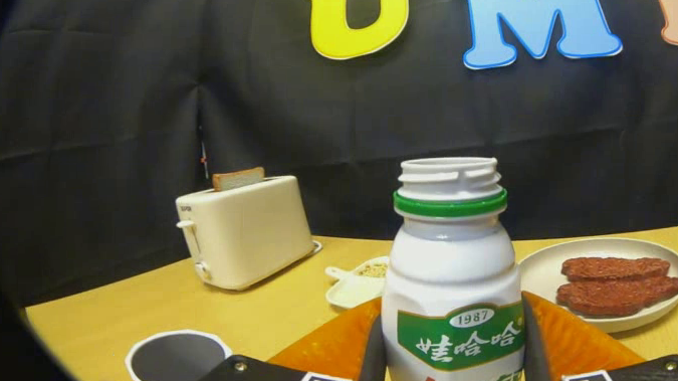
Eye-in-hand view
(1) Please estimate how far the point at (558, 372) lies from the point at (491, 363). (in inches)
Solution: Just about 1 inch.
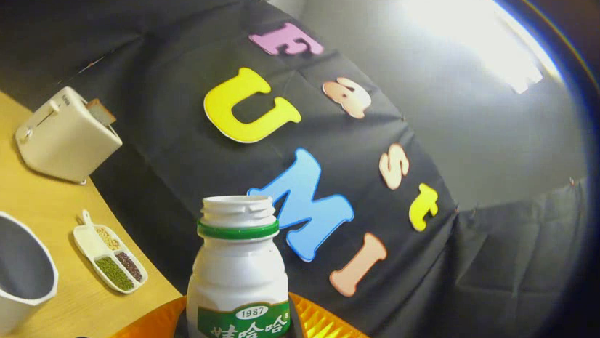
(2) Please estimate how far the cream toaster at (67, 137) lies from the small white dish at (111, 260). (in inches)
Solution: Just about 12 inches.
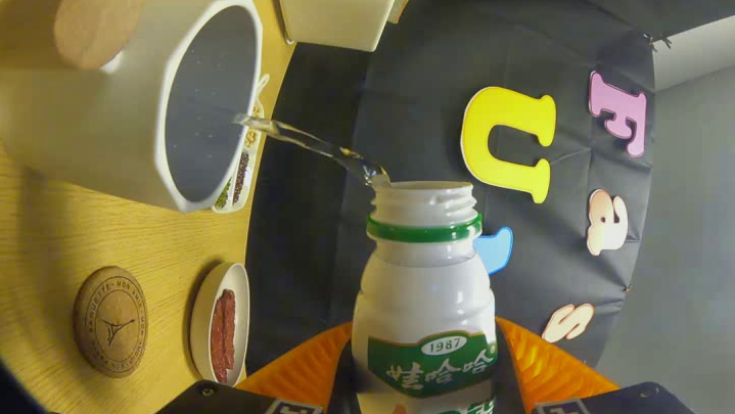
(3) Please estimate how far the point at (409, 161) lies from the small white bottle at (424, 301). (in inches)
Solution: Just about 29 inches.
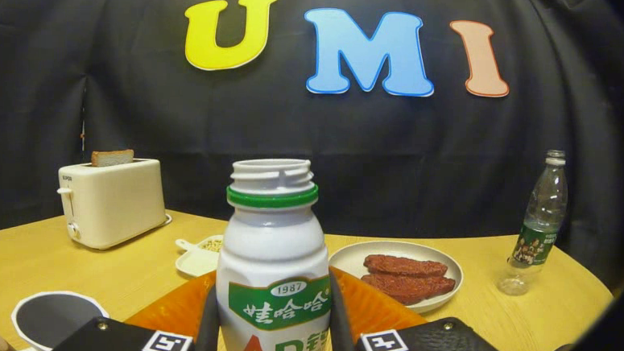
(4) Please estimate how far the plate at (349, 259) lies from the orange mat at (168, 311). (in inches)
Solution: Just about 13 inches.
